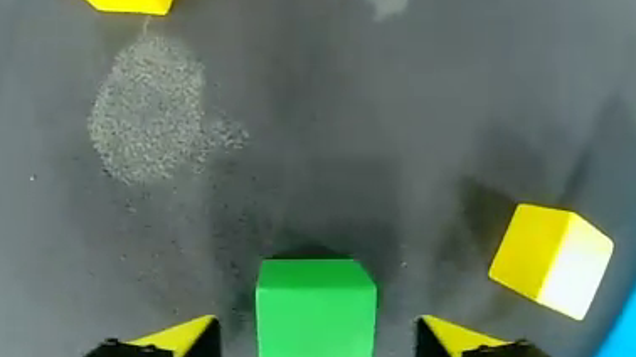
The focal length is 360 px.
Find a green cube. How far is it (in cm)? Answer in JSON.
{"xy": [315, 324], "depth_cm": 8.0}
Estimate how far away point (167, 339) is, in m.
0.082
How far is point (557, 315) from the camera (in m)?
0.122
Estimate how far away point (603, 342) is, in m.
0.128
